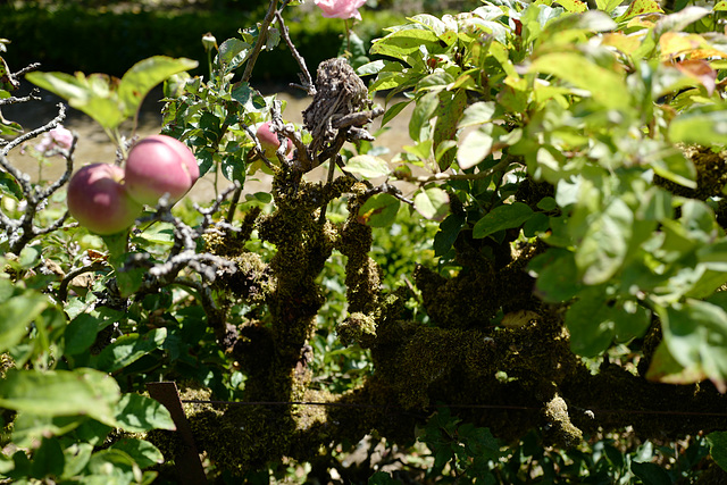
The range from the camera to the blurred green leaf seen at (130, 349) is 0.74 metres.
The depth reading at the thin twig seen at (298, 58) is 0.94 metres.
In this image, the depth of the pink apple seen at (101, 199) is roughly 0.66 metres.
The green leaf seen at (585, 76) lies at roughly 0.56 metres from the camera.
